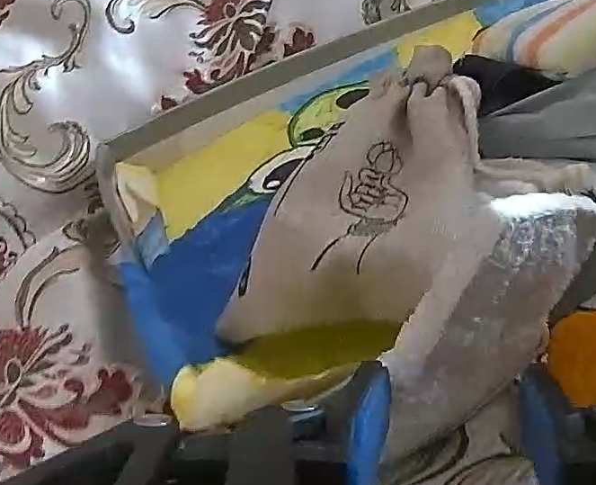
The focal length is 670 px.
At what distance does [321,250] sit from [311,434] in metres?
0.12

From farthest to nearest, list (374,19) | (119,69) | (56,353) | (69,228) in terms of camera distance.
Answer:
1. (374,19)
2. (119,69)
3. (69,228)
4. (56,353)

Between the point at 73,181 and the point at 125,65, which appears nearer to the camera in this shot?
the point at 73,181

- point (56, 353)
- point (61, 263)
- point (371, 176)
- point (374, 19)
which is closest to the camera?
point (371, 176)

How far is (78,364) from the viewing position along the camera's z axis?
256mm

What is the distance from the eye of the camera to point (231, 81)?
433 millimetres

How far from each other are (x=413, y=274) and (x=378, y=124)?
76mm

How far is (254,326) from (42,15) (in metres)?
0.34

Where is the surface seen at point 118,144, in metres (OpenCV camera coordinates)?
(-0.109, -0.056, 0.389)

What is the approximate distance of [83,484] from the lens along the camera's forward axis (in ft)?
0.27

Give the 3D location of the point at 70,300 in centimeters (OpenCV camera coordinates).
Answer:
(-10.6, 2.6, 29.7)

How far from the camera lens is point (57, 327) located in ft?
0.93

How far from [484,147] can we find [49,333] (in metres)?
0.20

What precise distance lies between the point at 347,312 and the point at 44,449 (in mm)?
122

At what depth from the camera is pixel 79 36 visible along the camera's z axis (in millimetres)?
446

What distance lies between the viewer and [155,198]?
0.38 metres

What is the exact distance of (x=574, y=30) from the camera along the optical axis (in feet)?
0.78

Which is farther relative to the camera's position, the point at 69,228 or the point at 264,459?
the point at 69,228

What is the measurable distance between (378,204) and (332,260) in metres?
0.03

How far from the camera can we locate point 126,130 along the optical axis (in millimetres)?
402

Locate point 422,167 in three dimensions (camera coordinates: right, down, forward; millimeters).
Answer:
(44, -26, 234)

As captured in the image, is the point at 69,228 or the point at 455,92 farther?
the point at 69,228

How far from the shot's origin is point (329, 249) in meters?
0.22
